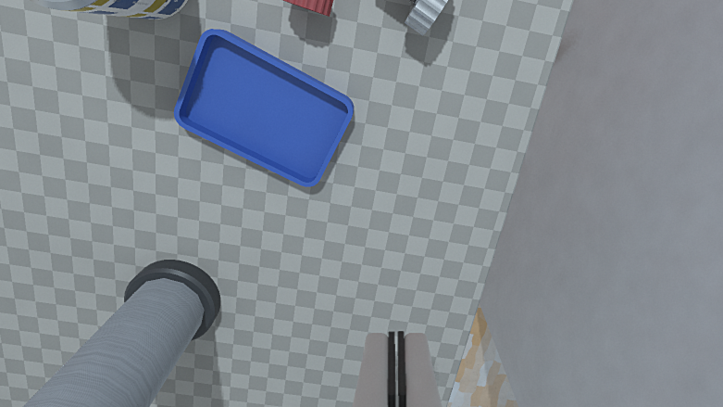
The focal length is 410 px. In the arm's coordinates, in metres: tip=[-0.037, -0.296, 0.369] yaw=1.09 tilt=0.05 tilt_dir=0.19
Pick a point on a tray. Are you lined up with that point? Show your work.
Tray: pixel (262, 108)
Spot straight below the gripper: (385, 135)
Gap right in the image ≈ -0.108 m
Gap up in the image ≈ 0.028 m
Image right, in the arm's axes = (cos(yaw), sin(yaw)) = (cos(1.09), sin(1.09)) = (0.462, 0.887)
Image up, in the arm's axes = (-sin(yaw), cos(yaw)) = (-0.887, 0.462)
Move = gap right × image right + gap up × image up = -0.108 × (0.462, 0.887) + 0.028 × (-0.887, 0.462) = (-0.075, -0.083) m
Target = tip + move = (-0.037, -0.296) + (-0.075, -0.083) = (-0.112, -0.379) m
Distance to move = √((-0.075)² + (-0.083)²) = 0.112 m
Lined up (within 0.02 m)? 0.112 ≥ 0.02, so no
